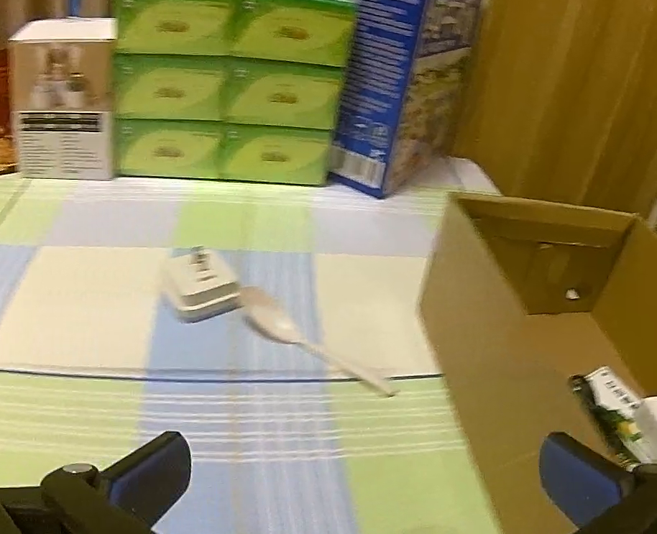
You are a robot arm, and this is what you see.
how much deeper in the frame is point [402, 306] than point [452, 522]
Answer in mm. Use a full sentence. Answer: Along the optical axis, point [402, 306] lies beyond point [452, 522] by 188 mm.
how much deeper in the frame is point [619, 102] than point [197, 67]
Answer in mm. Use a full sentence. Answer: Along the optical axis, point [619, 102] lies beyond point [197, 67] by 264 mm.
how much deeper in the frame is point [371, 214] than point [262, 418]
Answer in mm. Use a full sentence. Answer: Along the optical axis, point [371, 214] lies beyond point [262, 418] by 267 mm.
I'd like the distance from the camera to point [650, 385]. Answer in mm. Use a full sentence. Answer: From the viewpoint of this photo, point [650, 385] is 445 mm away.
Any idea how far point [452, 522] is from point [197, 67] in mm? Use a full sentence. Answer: Point [197, 67] lies at a distance from point [452, 522] of about 521 mm.
